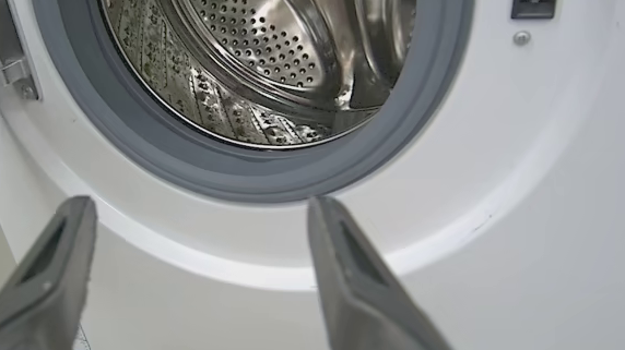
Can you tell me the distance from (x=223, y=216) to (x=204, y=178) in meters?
0.040

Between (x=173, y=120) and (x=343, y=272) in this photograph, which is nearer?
(x=343, y=272)

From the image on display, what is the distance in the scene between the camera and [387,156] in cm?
42.1

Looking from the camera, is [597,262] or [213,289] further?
[213,289]

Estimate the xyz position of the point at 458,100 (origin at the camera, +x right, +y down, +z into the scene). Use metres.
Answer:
(0.093, -0.049, 0.388)

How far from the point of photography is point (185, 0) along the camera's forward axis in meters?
0.809

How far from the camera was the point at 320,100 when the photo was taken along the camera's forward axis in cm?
83.7

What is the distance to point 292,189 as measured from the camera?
1.500 ft

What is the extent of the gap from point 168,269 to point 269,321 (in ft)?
0.363

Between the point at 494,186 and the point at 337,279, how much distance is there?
33.5 centimetres

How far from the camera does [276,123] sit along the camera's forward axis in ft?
2.599

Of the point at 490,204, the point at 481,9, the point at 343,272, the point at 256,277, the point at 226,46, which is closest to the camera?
the point at 343,272

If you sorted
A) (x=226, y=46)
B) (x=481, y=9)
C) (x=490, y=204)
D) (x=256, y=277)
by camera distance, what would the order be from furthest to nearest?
(x=226, y=46) → (x=256, y=277) → (x=490, y=204) → (x=481, y=9)

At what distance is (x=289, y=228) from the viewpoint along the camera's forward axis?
0.479m

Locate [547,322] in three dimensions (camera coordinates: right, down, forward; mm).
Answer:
(168, 109, 439)

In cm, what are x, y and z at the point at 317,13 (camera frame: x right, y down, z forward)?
(0.4, -22.4, 77.3)

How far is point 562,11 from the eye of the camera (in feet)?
1.126

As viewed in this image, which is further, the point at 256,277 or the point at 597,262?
the point at 256,277

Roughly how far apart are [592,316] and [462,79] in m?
0.196

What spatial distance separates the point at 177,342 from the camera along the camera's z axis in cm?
58.8

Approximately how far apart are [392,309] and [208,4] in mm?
788

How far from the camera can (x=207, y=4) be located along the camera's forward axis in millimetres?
804

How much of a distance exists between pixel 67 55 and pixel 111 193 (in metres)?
0.144
